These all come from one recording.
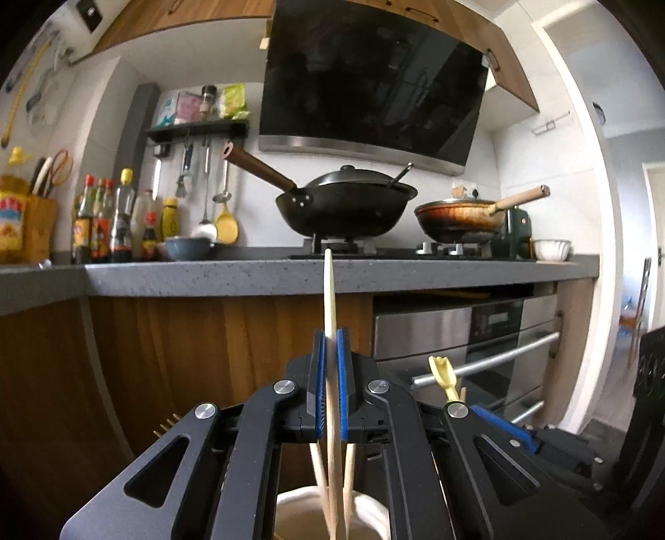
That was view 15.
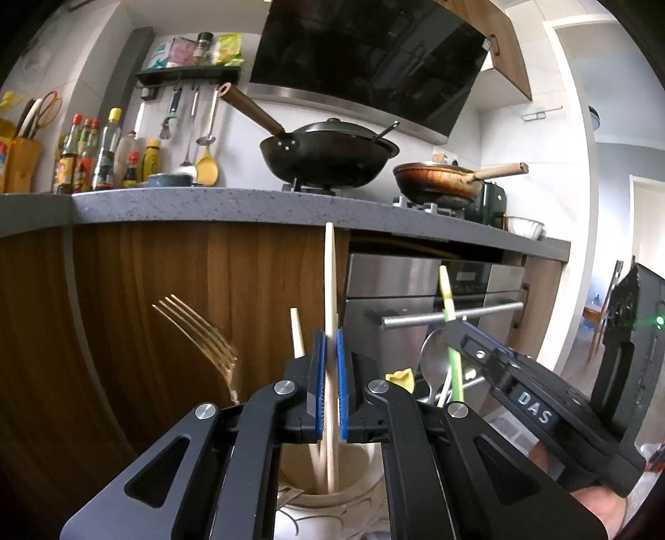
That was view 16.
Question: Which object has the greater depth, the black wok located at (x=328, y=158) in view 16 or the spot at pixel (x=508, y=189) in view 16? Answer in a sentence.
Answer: Of the black wok located at (x=328, y=158) in view 16 and the spot at pixel (x=508, y=189) in view 16, the camera is farther from the spot at pixel (x=508, y=189) in view 16.

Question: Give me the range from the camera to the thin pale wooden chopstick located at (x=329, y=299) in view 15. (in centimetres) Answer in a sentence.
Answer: The thin pale wooden chopstick located at (x=329, y=299) in view 15 has a depth from the camera of 14.3 centimetres.

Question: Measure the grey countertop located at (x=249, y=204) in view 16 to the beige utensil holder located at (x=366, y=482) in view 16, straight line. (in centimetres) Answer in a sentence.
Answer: Measured in 3D, the distance from the grey countertop located at (x=249, y=204) in view 16 to the beige utensil holder located at (x=366, y=482) in view 16 is 31.3 centimetres.

